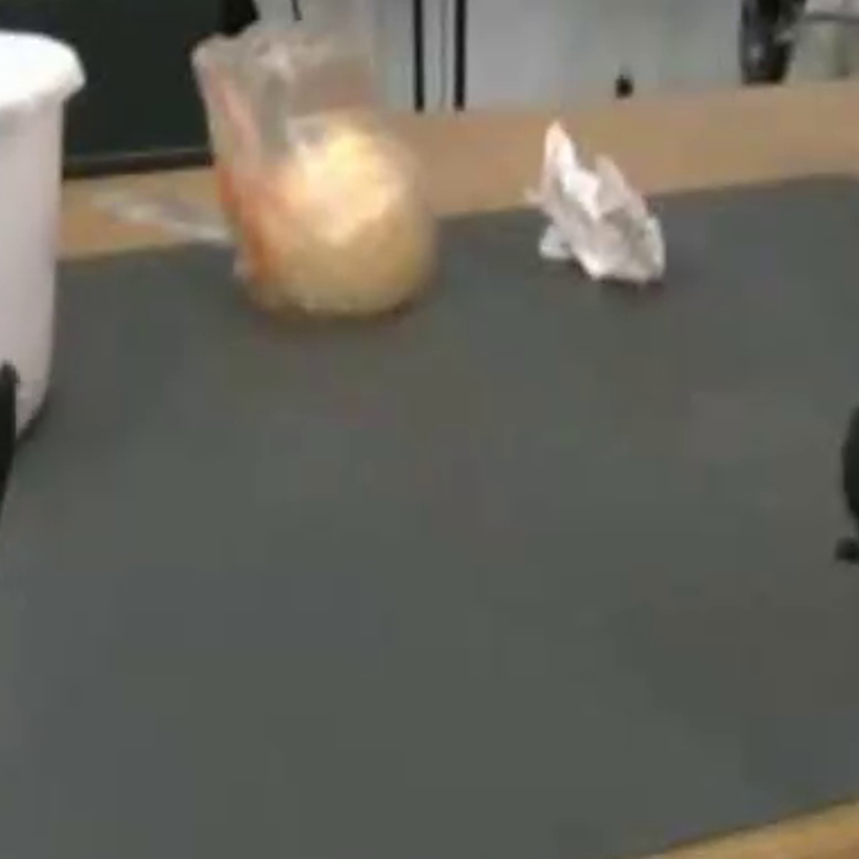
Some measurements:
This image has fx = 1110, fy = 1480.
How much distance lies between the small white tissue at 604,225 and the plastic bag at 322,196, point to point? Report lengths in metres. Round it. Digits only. 0.13
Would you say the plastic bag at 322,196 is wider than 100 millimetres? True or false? False.
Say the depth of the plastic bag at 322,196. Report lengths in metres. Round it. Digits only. 0.44
